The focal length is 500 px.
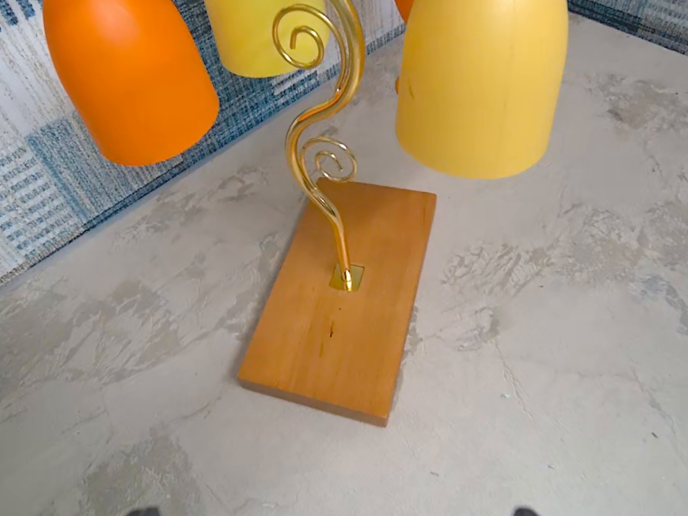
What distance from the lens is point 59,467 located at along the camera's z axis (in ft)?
1.24

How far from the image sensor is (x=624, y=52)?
2.010ft

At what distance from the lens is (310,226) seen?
1.537 feet

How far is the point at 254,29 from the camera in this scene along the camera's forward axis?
31.6 centimetres

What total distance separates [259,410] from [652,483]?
0.916 feet

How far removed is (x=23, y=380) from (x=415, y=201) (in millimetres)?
380

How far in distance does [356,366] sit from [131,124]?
22.3cm

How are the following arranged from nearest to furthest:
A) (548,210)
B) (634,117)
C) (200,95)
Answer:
1. (200,95)
2. (548,210)
3. (634,117)

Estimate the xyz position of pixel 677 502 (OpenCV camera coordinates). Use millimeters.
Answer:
(216, 148, 331)

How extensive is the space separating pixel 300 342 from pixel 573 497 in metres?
0.22

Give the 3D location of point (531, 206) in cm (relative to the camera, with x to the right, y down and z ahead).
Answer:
(17.9, -4.7, 48.6)

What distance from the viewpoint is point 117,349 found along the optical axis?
1.427 ft

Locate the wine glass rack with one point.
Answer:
[339, 317]

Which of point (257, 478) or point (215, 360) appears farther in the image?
point (215, 360)

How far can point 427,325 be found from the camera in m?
0.42

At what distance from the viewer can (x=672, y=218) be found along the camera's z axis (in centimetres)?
46.4

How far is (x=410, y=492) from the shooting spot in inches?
13.65

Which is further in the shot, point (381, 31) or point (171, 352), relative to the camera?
point (381, 31)
